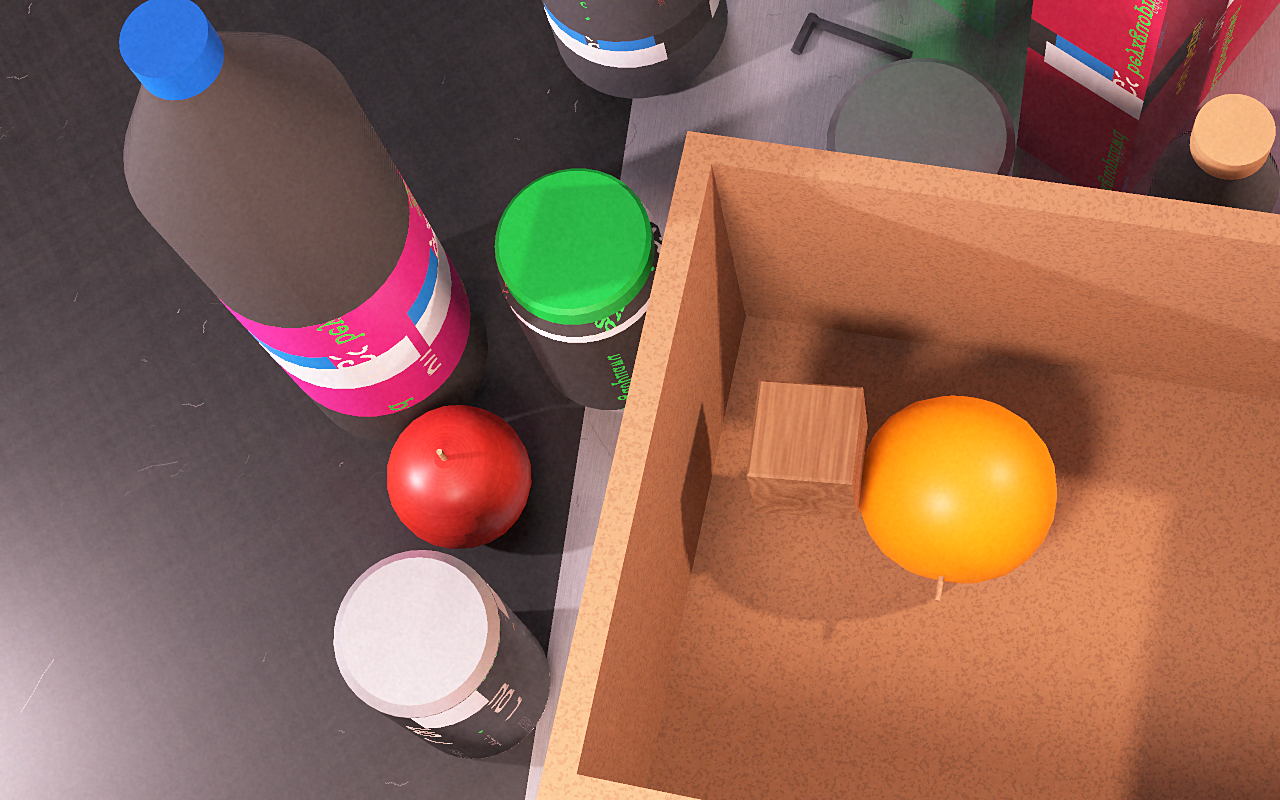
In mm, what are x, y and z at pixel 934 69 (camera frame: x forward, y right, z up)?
(909, 135, 151)

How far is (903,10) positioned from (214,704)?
0.460m

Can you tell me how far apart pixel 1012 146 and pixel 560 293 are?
0.232 meters

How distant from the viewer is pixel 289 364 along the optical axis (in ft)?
2.738

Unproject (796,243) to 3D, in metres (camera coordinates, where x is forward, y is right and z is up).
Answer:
(0.820, 0.064, 0.064)

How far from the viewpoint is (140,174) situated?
70.3 cm

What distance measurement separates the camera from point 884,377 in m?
0.901

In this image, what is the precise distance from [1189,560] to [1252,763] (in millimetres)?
89

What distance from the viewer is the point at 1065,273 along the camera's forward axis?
79.0 cm

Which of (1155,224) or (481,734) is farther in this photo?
(481,734)

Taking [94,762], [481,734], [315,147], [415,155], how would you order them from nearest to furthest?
[315,147]
[481,734]
[94,762]
[415,155]

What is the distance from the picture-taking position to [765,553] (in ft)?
2.895

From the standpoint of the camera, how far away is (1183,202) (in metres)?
0.732

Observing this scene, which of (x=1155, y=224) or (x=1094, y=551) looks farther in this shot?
(x=1094, y=551)

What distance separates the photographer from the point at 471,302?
0.910 meters

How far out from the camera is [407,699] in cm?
76.1

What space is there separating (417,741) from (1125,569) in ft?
1.045

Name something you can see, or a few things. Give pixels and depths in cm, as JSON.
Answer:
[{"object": "bottle", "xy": [297, 219], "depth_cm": 70.4}, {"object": "block", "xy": [807, 449], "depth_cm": 79.5}]
